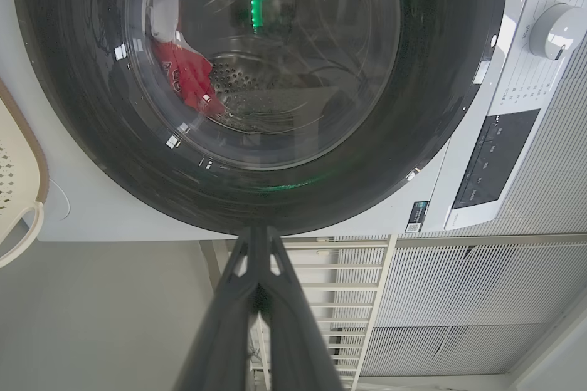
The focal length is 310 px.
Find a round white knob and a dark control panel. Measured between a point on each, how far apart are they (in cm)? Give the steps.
Round white knob: at (557, 29), depth ≈ 31.2 cm
Dark control panel: at (493, 158), depth ≈ 41.9 cm
Difference across the image ≈ 12.5 cm
Depth difference = 41.9 - 31.2 = 10.7 cm
Distance = √(difference across the image² + depth difference²) = √(12.5² + 10.7²) = 16.5 cm
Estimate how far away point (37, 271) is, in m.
0.60
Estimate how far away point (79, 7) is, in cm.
29.1
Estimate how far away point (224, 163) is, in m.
0.41
